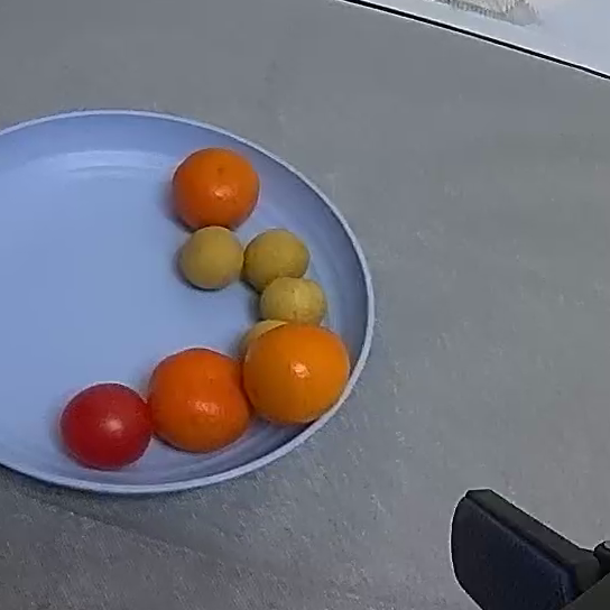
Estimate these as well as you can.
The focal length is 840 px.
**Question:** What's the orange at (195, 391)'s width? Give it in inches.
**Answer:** 1.3

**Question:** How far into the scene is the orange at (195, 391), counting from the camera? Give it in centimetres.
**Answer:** 28.6

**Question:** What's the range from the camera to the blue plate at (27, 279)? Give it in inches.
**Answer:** 13.4

